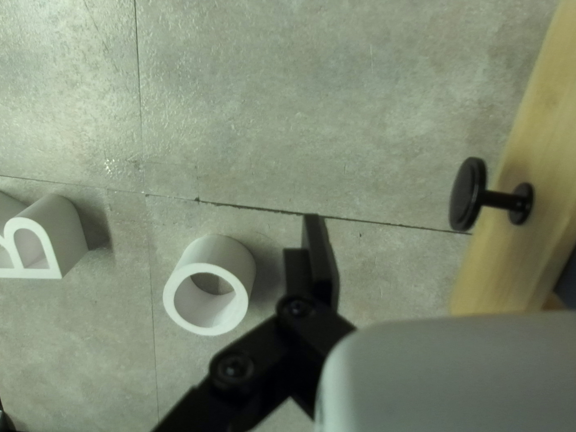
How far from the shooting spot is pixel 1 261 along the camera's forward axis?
0.313 meters

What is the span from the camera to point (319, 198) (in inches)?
12.06

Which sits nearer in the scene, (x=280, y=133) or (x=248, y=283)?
(x=280, y=133)

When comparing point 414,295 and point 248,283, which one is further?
point 414,295

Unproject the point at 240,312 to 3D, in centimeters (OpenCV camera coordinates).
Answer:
(-3.5, 7.0, 30.8)

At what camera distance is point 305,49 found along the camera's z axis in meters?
0.263

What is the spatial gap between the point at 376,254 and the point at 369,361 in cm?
25.4

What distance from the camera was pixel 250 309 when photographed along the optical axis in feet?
1.168

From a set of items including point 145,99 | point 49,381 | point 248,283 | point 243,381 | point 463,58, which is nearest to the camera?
point 243,381

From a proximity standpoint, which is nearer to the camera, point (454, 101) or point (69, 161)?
point (454, 101)

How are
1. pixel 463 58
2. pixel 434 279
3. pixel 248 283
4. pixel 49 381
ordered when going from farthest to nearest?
1. pixel 49 381
2. pixel 434 279
3. pixel 248 283
4. pixel 463 58

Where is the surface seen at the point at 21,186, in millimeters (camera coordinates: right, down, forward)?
(-206, -23, 321)

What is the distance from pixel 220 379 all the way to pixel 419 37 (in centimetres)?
23.5

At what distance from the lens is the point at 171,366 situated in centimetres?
39.3

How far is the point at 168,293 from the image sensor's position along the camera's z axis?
30.4 cm

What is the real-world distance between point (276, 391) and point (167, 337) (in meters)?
0.302

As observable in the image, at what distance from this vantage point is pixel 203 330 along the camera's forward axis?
1.043 ft

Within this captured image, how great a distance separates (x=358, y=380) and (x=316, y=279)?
4.2 centimetres

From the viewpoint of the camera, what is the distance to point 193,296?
0.339 meters

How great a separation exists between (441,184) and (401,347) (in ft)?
0.782

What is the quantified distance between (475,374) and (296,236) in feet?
0.824

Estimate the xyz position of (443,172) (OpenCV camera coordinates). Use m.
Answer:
(0.104, -0.029, 0.292)

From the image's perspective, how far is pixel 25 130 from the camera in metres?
0.300
